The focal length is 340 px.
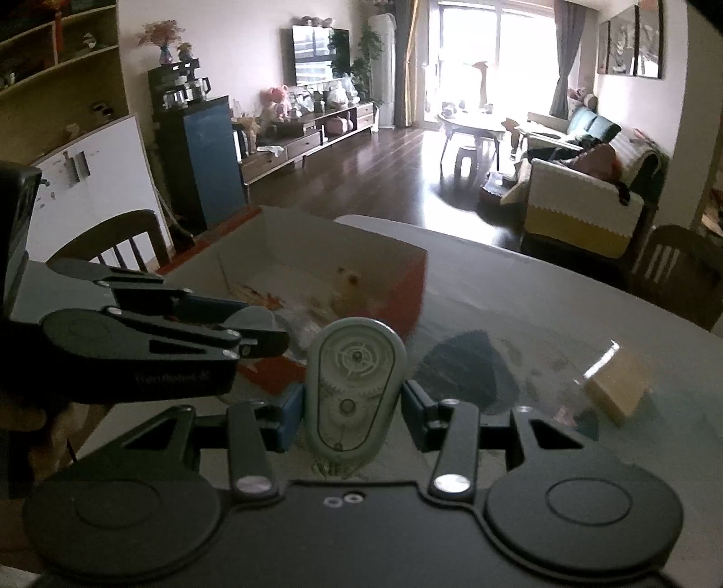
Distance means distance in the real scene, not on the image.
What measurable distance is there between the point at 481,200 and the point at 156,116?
2465mm

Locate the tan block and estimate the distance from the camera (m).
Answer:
[617, 385], 0.323 m

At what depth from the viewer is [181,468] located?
2.37 inches

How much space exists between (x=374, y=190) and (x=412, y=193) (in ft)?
1.020

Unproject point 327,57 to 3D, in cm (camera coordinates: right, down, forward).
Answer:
(-30.3, -283.3, 297.9)

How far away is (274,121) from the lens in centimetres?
266.3

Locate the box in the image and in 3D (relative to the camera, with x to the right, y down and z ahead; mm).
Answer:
[416,272], at (69, -45, 377)

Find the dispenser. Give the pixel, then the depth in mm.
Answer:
[356,385], 136 mm

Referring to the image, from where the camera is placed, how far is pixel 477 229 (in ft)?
7.050

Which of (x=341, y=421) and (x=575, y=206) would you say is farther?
(x=575, y=206)

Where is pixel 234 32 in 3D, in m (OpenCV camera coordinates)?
(-0.980, -2.265, 1.911)

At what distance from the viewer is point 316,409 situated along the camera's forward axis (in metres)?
0.131

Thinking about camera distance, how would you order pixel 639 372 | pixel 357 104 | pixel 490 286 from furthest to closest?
pixel 357 104, pixel 490 286, pixel 639 372

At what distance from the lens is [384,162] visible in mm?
3120

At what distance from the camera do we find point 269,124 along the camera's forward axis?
262.6 cm

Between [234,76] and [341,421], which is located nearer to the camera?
[341,421]

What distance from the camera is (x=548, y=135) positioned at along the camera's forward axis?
102.15 inches

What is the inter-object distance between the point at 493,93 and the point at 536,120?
25.84 inches

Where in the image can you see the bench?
(565, 294)

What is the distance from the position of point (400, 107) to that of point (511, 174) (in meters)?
2.378

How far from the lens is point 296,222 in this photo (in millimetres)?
476
